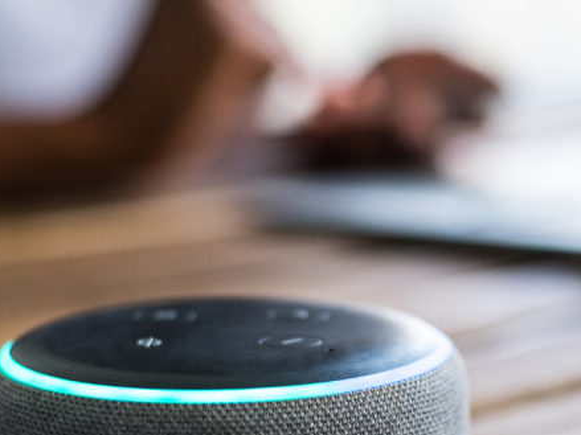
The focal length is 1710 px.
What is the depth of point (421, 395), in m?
0.357
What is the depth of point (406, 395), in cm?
35.4
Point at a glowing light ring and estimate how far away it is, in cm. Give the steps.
Location: (220, 395)
Edge pixels: (0, 372), (451, 351)
Size in the image = sqrt((451 - 0)^2 + (372 - 351)^2) = 451 px
True size ≈ 9.1 cm
Depth = focal length * true size / size in the image = 1710 * 9.1 / 451 = 34.5 cm
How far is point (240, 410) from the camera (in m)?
0.337
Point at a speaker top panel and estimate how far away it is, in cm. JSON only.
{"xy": [225, 351], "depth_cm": 36.0}
